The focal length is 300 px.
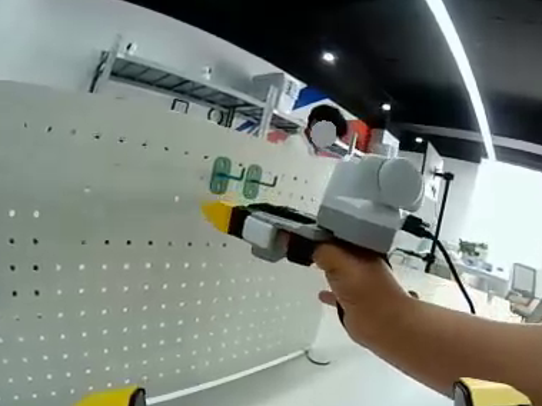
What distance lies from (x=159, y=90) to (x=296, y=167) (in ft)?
8.523

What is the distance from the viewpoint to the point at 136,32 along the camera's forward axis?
2.267m

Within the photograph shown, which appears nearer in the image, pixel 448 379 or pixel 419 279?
pixel 448 379

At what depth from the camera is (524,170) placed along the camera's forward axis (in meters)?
4.102

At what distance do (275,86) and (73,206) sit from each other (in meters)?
2.738

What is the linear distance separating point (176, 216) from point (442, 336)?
28.6cm

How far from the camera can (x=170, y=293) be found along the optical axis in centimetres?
33.6

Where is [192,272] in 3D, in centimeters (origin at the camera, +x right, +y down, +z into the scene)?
(-9.7, 8.2, 35.4)

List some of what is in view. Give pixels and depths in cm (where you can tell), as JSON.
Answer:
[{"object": "green plates", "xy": [219, 175], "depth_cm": 35.8}, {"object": "pegboard", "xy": [16, 255]}]

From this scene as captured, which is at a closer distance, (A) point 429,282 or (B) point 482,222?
(A) point 429,282

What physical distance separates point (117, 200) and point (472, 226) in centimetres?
563.5

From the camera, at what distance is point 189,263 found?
350mm

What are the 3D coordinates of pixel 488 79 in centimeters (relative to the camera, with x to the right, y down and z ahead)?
(246.5, -157.7, 266.1)

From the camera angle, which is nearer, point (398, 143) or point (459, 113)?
point (459, 113)

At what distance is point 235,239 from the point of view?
39.2 centimetres

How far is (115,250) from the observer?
282 millimetres

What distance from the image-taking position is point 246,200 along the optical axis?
15.53 inches

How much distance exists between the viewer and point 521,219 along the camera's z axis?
398.2cm
